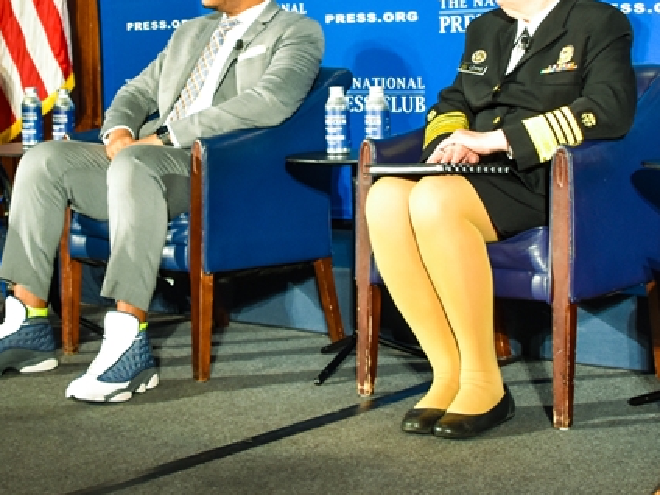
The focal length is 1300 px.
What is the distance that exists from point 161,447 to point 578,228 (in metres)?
1.04

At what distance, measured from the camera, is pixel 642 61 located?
355 centimetres

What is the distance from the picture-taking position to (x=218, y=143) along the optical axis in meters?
3.40

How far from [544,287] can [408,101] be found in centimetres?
125

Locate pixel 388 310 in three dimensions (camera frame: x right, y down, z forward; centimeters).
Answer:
(18, 19, 392)

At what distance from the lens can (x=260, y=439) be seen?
2890 mm

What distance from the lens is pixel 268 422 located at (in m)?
3.05

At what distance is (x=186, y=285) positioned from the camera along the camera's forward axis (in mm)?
4466

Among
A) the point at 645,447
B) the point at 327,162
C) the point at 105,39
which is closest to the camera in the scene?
the point at 645,447

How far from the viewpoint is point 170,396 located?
132 inches

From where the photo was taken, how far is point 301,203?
3.65 metres

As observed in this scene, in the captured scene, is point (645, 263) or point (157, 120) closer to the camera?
point (645, 263)

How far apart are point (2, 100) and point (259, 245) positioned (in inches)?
74.9

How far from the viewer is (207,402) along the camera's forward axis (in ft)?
10.7

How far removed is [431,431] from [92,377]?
3.00 feet

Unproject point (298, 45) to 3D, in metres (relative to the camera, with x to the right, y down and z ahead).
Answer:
(-0.09, -0.57, 3.64)

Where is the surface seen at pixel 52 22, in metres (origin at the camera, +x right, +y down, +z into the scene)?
(-1.03, -0.84, 4.83)

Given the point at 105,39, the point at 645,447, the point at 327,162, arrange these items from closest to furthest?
the point at 645,447
the point at 327,162
the point at 105,39

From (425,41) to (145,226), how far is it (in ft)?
3.75

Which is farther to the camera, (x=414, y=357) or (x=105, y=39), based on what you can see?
(x=105, y=39)

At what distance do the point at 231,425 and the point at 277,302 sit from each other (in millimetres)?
1210

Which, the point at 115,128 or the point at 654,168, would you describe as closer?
the point at 654,168

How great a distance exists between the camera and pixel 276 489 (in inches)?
99.5
